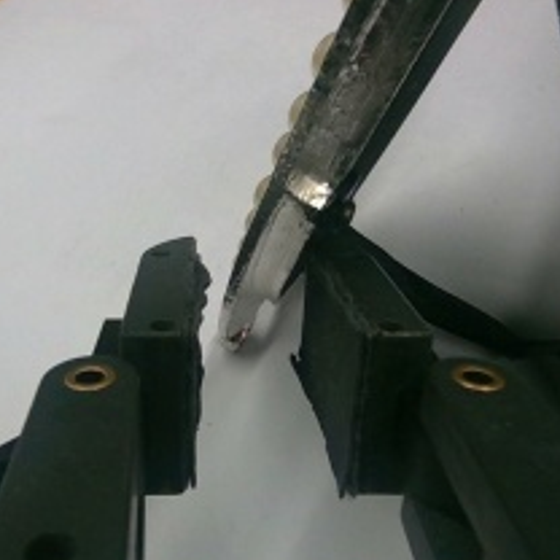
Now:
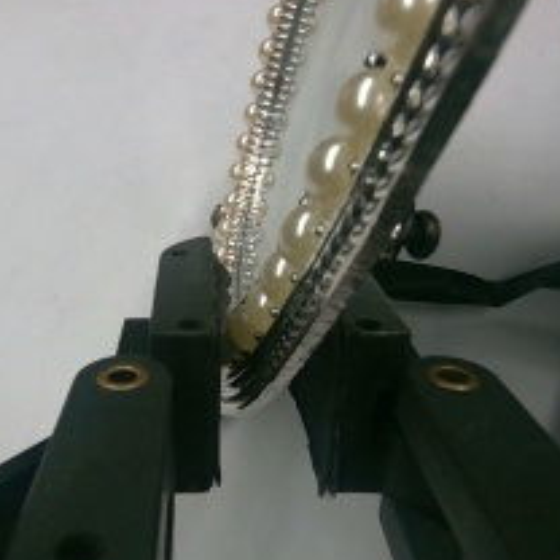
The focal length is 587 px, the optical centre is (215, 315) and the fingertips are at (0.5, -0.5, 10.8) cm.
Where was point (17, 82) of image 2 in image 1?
[80, 83]
